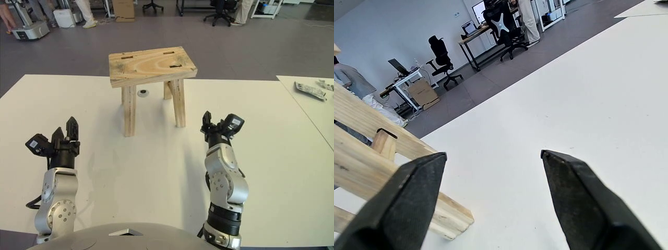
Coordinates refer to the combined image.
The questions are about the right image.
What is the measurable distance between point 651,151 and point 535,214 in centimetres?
14.4

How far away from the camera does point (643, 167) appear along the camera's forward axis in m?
0.165

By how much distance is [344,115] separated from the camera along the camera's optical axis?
0.179 metres

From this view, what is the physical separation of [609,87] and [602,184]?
27.6cm

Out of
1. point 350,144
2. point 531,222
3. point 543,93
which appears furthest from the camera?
point 543,93

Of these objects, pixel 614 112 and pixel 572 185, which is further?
pixel 614 112

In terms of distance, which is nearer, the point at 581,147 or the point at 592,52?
the point at 581,147

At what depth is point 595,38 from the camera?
42.0cm

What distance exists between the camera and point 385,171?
13.2 cm

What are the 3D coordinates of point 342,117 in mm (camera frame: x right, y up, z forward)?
(-176, 24, 177)

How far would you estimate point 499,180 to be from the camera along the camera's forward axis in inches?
8.96

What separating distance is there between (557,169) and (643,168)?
147 mm

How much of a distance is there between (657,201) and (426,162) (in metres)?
0.194

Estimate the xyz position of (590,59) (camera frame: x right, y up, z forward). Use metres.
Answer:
(0.210, 0.182, 0.361)

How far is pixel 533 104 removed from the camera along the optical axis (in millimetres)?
336

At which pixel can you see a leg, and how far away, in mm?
(360, 165), 122 mm

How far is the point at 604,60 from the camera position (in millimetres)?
332

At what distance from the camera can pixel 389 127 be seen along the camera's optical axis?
0.210m
